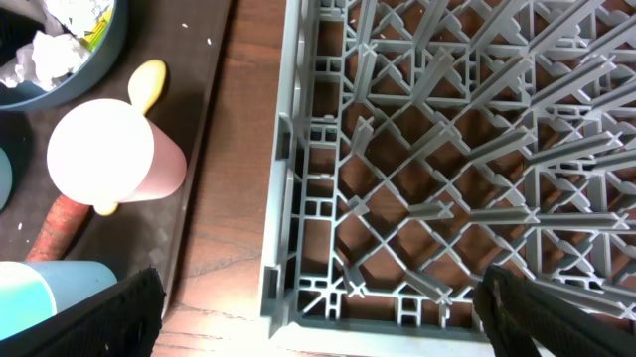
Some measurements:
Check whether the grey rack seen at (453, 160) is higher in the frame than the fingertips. yes
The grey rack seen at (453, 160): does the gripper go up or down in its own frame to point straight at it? down
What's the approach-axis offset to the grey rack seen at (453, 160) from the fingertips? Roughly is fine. 20cm
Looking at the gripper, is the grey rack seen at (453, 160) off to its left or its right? right
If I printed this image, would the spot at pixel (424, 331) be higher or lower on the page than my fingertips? lower
